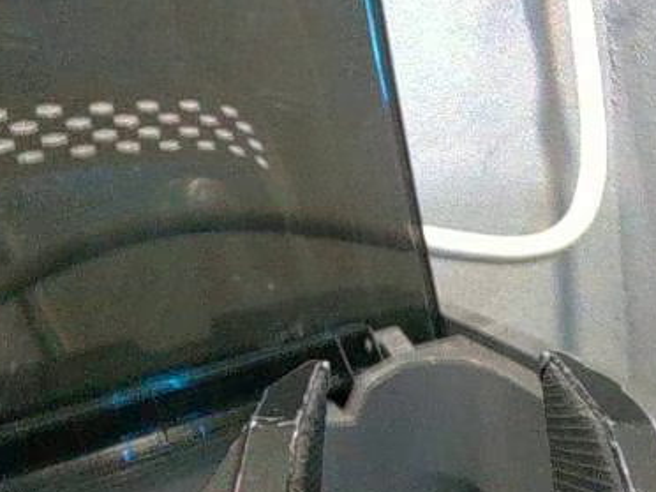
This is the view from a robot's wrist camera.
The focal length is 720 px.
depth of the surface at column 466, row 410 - 37.6 cm.
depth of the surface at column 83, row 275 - 37.5 cm.
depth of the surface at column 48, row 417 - 36.4 cm.
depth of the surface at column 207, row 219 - 39.2 cm.
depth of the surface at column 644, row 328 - 77.8 cm.
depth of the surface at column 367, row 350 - 40.7 cm.
